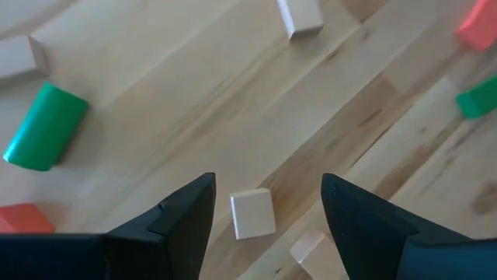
If I want to set a napkin beside the plain tan wooden cube seen at x=252, y=211 on the side away from the green round block seen at x=35, y=150, which side of the plain tan wooden cube seen at x=252, y=211 is that in the image, left or right? Answer: right
If a cover slid in from the right edge of the image, would the green round block seen at x=35, y=150 be hidden after or before the plain tan wooden cube seen at x=252, y=211? Answer: after
